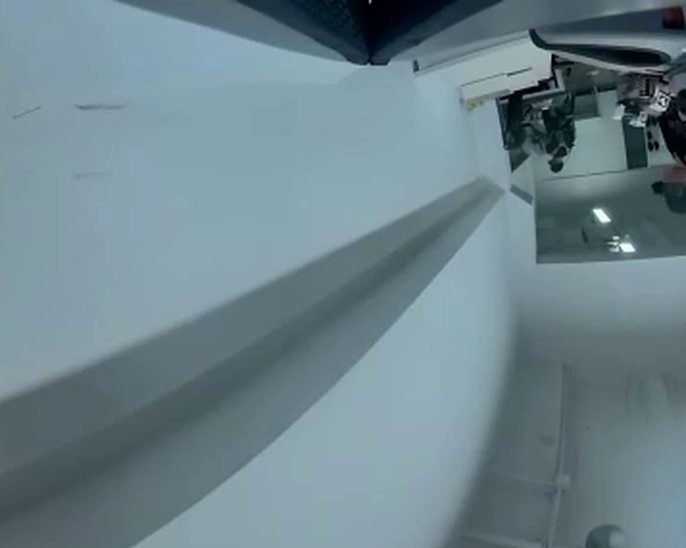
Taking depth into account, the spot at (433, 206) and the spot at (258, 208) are 868 millimeters apart.
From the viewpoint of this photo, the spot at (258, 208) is 540 millimeters away.
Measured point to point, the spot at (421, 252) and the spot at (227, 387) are 782 millimeters apart.
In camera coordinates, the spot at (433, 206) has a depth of 1188 millimeters.
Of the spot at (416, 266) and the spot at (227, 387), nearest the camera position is the spot at (227, 387).
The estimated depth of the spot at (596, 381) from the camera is 2089 millimeters.
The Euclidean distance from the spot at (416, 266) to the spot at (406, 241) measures 114 millimeters.
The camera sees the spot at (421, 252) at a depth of 1048 millimeters.
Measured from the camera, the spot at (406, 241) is 1003 millimeters away.
